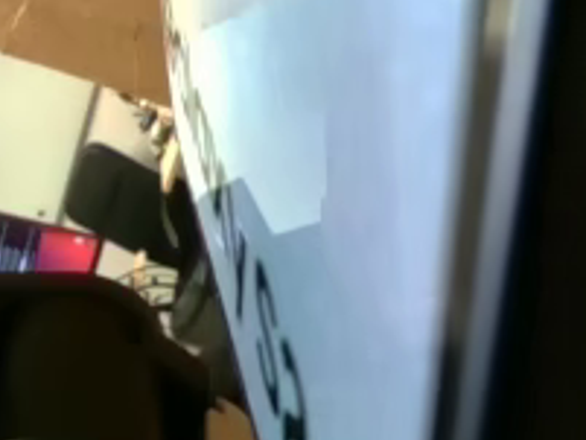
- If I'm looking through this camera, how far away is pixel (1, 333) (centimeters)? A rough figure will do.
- 29 centimeters
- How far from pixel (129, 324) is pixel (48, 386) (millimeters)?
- 45 millimeters
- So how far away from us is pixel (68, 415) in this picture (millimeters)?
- 276 millimeters
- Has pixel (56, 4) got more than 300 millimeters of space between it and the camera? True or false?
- true
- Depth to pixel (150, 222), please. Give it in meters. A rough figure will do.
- 3.36 meters
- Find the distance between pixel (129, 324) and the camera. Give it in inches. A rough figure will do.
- 13 inches
